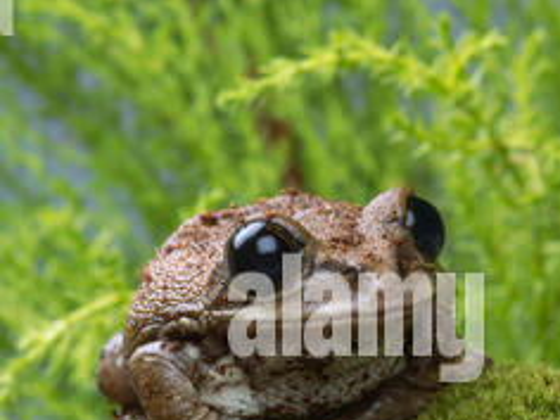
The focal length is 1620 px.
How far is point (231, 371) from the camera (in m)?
0.193
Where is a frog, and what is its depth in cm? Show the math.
Pixel: (266, 390)
Edge pixels: (115, 418), (444, 233)
Apparent span = √((444 − 115)² + (418 − 233)²) = 377 px
True span ≈ 4.5 cm
Distance = focal length × true span / apparent span = 1620 × 4.5 / 377 = 19.3 cm
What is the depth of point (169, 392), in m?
0.192
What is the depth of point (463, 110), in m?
0.240
